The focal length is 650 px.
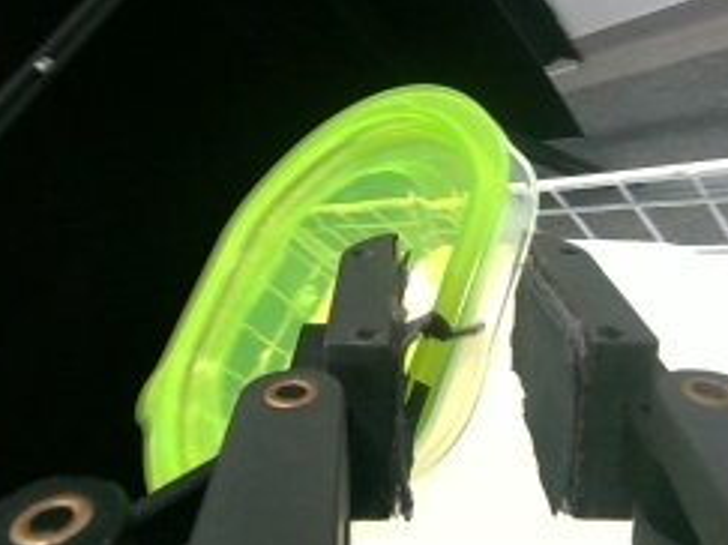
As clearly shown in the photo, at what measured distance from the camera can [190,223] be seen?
120.0 centimetres

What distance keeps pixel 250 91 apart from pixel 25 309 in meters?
0.552

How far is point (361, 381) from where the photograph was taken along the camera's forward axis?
7.6 centimetres

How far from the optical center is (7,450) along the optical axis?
1.048 metres

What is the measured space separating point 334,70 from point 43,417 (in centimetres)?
84.7

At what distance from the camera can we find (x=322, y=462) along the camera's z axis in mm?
62

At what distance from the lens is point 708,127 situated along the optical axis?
1.416 m

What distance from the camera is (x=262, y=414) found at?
0.224 ft

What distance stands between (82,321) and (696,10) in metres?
1.590

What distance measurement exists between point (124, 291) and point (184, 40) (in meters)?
0.461

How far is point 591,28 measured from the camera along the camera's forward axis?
1.795 m

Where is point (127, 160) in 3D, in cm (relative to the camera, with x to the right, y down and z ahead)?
(-40.1, -19.3, 113.0)

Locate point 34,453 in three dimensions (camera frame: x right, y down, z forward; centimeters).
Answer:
(-51.9, 28.6, 107.0)

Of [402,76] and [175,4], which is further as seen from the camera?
[402,76]

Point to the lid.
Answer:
(343, 235)

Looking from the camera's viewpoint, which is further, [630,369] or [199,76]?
[199,76]

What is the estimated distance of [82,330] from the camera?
110.1 cm

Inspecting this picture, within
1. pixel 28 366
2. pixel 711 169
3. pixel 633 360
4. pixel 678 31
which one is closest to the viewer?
pixel 633 360
